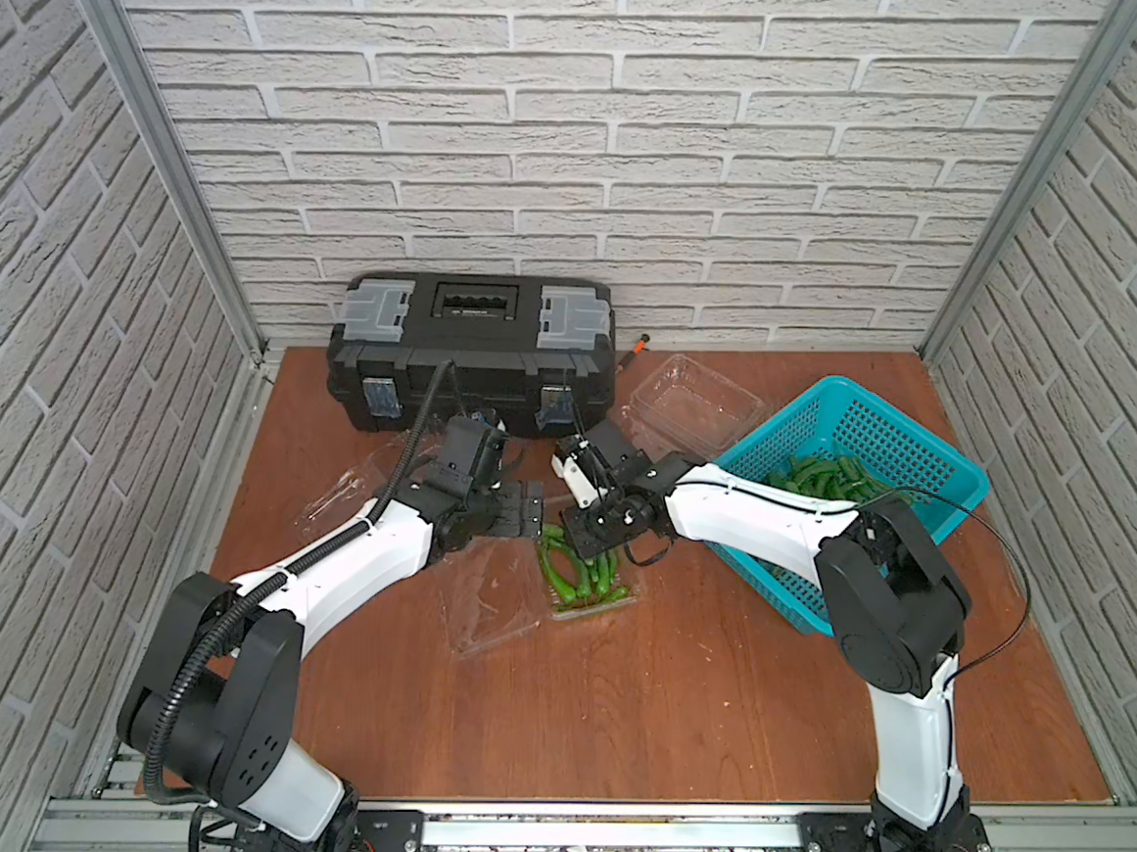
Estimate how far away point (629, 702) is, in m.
0.861
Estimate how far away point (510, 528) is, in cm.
81.5
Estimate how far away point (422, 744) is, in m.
0.827
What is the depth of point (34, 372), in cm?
74.3
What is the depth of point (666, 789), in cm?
79.9
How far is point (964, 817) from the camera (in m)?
0.675
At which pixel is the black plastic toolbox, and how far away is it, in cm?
(408, 347), 98.8 cm
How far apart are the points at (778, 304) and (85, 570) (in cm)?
107.3
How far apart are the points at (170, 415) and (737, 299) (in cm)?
90.4
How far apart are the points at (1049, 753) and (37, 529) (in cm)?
115.9
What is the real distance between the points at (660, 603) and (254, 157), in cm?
83.7
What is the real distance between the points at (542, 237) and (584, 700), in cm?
67.5
